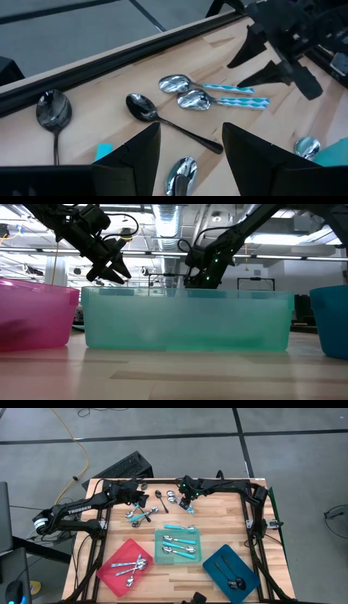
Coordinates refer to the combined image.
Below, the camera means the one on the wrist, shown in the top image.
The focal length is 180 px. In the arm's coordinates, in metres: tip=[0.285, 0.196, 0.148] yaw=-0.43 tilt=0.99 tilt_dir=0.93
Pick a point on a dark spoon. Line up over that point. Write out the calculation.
Dark spoon: pixel (149, 111)
Going straight down, the gripper lands at: (149, 178)
Offset right in the picture: about -0.010 m
Offset up in the picture: about 0.089 m
Picture right, in the arm's axes = (cos(yaw), sin(yaw)) = (cos(-0.43), sin(-0.43)) = (0.909, -0.417)
Picture up, in the arm's axes = (-sin(yaw), cos(yaw)) = (0.417, 0.909)
Move = offset right * picture right + offset up * picture up = -0.010 * (0.909, -0.417) + 0.089 * (0.417, 0.909) = (0.028, 0.085) m
Goal = tip + move = (0.285, 0.196) + (0.028, 0.085) = (0.313, 0.281) m
Distance to move = sqrt(0.028^2 + 0.085^2) = 0.089 m
Lined up already (within 0.02 m)? 0.089 >= 0.02, so no
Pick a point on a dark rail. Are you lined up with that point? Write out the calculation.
Dark rail: pixel (109, 60)
Going straight down, the gripper lands at: (149, 178)
Offset right in the picture: about -0.085 m
Offset up in the picture: about 0.170 m
Picture right, in the arm's axes = (cos(yaw), sin(yaw)) = (cos(-0.43), sin(-0.43)) = (0.909, -0.417)
Picture up, in the arm's axes = (-sin(yaw), cos(yaw)) = (0.417, 0.909)
Move = offset right * picture right + offset up * picture up = -0.085 * (0.909, -0.417) + 0.170 * (0.417, 0.909) = (-0.006, 0.190) m
Goal = tip + move = (0.285, 0.196) + (-0.006, 0.190) = (0.279, 0.386) m
Distance to move = sqrt((-0.006)^2 + 0.190^2) = 0.190 m
Lined up (within 0.02 m)? 0.190 >= 0.02, so no
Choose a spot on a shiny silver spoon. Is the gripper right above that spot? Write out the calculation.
Shiny silver spoon: pixel (182, 173)
Going straight down, the gripper lands at: (149, 178)
Offset right in the picture: about 0.040 m
Offset up in the picture: about 0.004 m
Picture right, in the arm's axes = (cos(yaw), sin(yaw)) = (cos(-0.43), sin(-0.43)) = (0.909, -0.417)
Picture up, in the arm's axes = (-sin(yaw), cos(yaw)) = (0.417, 0.909)
Move = offset right * picture right + offset up * picture up = 0.040 * (0.909, -0.417) + 0.004 * (0.417, 0.909) = (0.038, -0.013) m
Goal = tip + move = (0.285, 0.196) + (0.038, -0.013) = (0.323, 0.183) m
Distance to move = sqrt(0.038^2 + (-0.013)^2) = 0.040 m
Lined up (within 0.02 m)? 0.040 >= 0.02, so no
